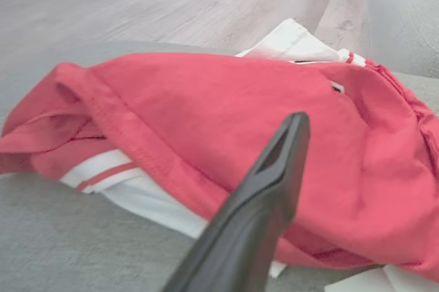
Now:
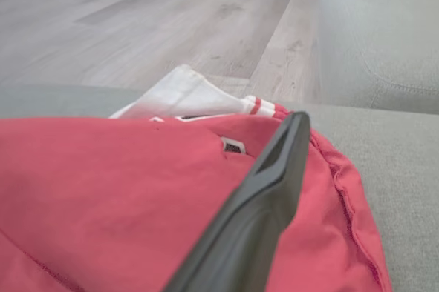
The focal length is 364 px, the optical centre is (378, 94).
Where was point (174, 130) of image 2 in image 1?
[292, 70]
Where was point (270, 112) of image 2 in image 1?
[362, 63]
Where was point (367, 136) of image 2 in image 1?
[436, 99]
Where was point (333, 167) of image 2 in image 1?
[417, 114]
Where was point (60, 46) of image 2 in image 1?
[133, 17]
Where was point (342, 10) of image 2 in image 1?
out of view
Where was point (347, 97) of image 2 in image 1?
[404, 70]
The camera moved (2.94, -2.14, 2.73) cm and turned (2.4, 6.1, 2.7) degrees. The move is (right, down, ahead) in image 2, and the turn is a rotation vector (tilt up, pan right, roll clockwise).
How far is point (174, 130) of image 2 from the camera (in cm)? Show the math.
Same point in image 1: (292, 70)
Lens distortion: small
With the camera's turn undone = (292, 70) rotated by (-2.4, -6.1, -2.7) degrees = (249, 90)
Shift in x = 249 - 174 = 75 px
Pixels from centre = 249 - 378 = -129 px
Depth = (focal length × move right - pixels from centre × move ahead) / shift = (364 × 2.94 - (-129) × 2.73) / 75 = (1070.16 - (-352.17)) / 75 = 1422.33 / 75 = 19.0 cm
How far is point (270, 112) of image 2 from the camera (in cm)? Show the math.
Same point in image 1: (362, 63)
Lens distortion: small
With the camera's turn undone = (362, 63) rotated by (-2.4, -6.1, -2.7) degrees = (322, 80)
Shift in x = 322 - 270 = 52 px
Pixels from centre = 322 - 378 = -56 px
Depth = (focal length × move right - pixels from centre × move ahead) / shift = (364 × 2.94 - (-56) × 2.73) / 52 = (1070.16 - (-152.88)) / 52 = 1223.04 / 52 = 23.5 cm
